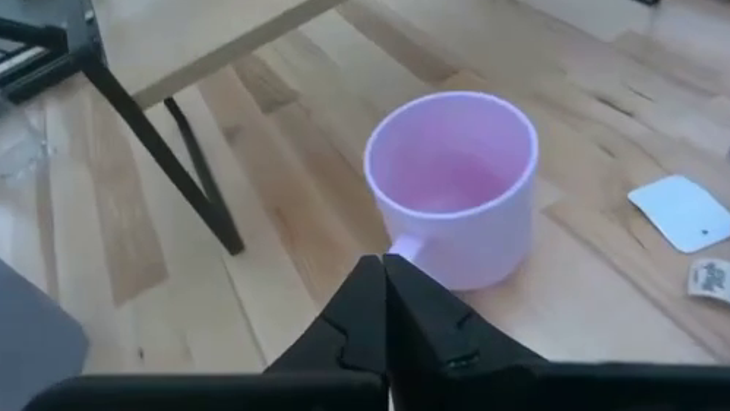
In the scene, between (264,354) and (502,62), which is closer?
(264,354)

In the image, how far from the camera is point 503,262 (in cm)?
26.7

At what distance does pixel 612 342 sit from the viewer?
258 millimetres

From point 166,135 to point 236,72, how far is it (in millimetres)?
103

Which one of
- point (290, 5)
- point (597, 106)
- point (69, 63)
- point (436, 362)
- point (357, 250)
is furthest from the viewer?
point (69, 63)

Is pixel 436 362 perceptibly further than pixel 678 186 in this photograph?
No

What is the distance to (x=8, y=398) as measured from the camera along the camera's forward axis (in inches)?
10.89

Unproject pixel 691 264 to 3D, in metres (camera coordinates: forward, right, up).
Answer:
(0.274, 0.178, -0.032)

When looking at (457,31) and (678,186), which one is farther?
(457,31)

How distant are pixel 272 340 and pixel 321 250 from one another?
0.069 meters

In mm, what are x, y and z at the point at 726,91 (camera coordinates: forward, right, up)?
(340, 246, 78)

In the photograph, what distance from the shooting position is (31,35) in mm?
542

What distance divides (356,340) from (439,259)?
0.187m

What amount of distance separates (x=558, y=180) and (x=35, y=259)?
43.0cm

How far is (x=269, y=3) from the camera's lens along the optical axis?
263mm

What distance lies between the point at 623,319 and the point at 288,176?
0.250 meters

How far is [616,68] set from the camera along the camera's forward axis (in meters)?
0.376

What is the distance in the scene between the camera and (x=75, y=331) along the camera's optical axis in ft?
1.053

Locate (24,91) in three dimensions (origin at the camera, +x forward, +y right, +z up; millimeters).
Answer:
(577, -444, 148)

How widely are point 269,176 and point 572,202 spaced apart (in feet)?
0.747

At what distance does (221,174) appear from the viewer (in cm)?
40.7

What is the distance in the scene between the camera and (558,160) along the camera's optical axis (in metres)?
0.336

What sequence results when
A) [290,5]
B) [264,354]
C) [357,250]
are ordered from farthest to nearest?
[357,250], [264,354], [290,5]
